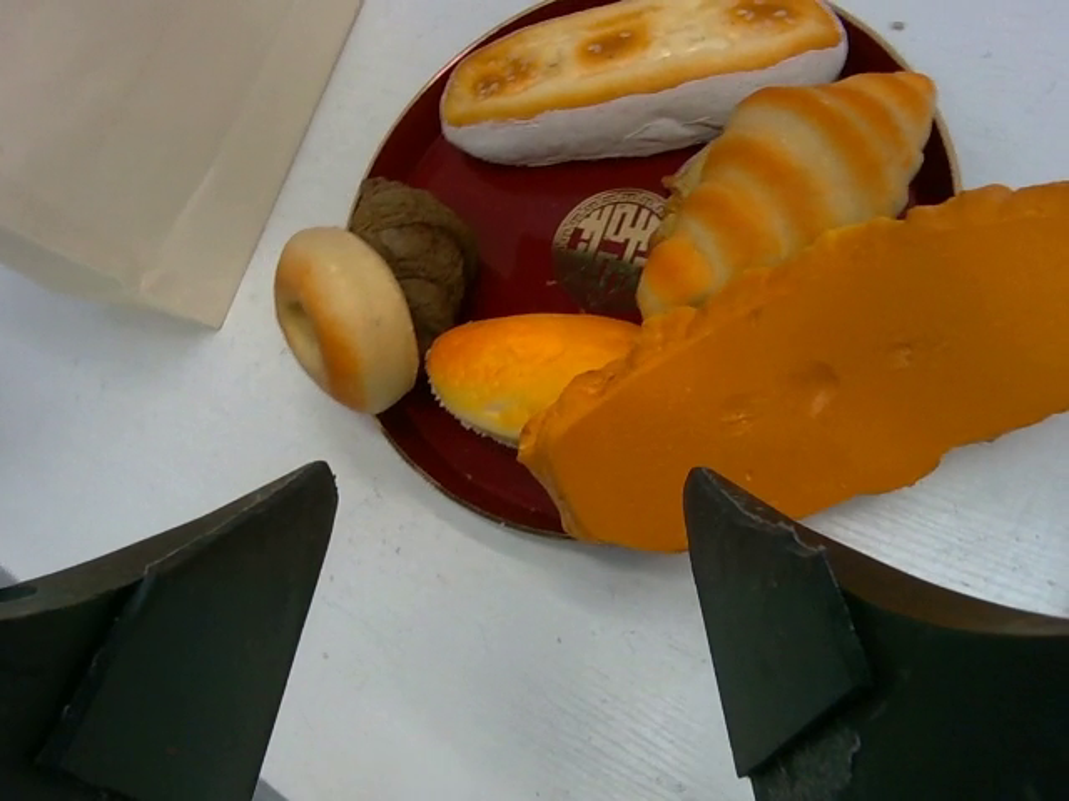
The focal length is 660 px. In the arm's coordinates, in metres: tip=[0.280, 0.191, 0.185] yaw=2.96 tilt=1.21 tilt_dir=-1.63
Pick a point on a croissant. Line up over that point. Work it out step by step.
Croissant: pixel (807, 159)
Where the gripper would land: (602, 533)
Offset right in the picture ≈ 0.084 m
Offset up in the picture ≈ 0.132 m
Picture right, in the arm's axes = (cos(yaw), sin(yaw)) = (cos(2.96), sin(2.96)) = (-0.984, 0.181)
Picture up, in the arm's axes = (-sin(yaw), cos(yaw)) = (-0.181, -0.984)
Move = offset right × picture right + offset up × picture up = 0.084 × (-0.984, 0.181) + 0.132 × (-0.181, -0.984) = (-0.107, -0.115) m
Target = tip + move = (0.280, 0.191) + (-0.107, -0.115) = (0.173, 0.076) m
Distance to move = √((-0.107)² + (-0.115)²) = 0.157 m
Lined up before moving (within 0.02 m)? 0.157 ≥ 0.02, so no
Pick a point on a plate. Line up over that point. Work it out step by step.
Plate: pixel (558, 226)
Where the gripper would land: (602, 533)
Offset right in the picture ≈ -0.031 m
Offset up in the picture ≈ 0.171 m
Picture right, in the arm's axes = (cos(yaw), sin(yaw)) = (cos(2.96), sin(2.96)) = (-0.984, 0.181)
Picture up, in the arm's axes = (-sin(yaw), cos(yaw)) = (-0.181, -0.984)
Move = offset right × picture right + offset up × picture up = -0.031 × (-0.984, 0.181) + 0.171 × (-0.181, -0.984) = (0.000, -0.174) m
Target = tip + move = (0.280, 0.191) + (0.000, -0.174) = (0.280, 0.017) m
Distance to move = √(0.000² + (-0.174)²) = 0.174 m
Lined up before moving (within 0.02 m)? 0.174 ≥ 0.02, so no
